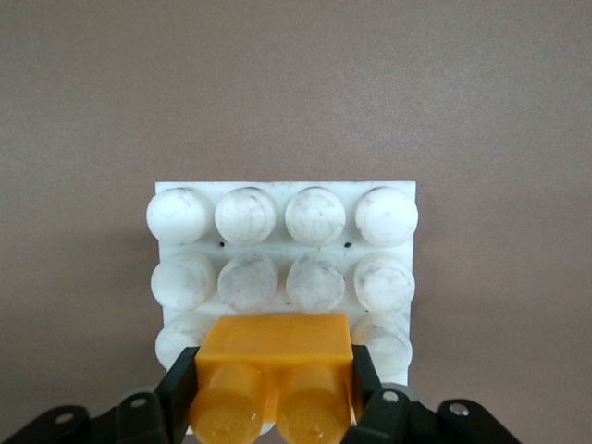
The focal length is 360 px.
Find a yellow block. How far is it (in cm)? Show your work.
Position in the image: (278, 369)
Opposite edges: (198, 379), (351, 379)
Span in pixels = 351 − 198 = 153 px
Actual span ≈ 5.8 cm
Distance from the camera = focal length × actual span / span in pixels = 360 × 5.8 / 153 = 13.6 cm
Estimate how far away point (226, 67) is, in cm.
17.3
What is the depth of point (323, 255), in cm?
17.0
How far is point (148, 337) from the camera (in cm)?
19.5
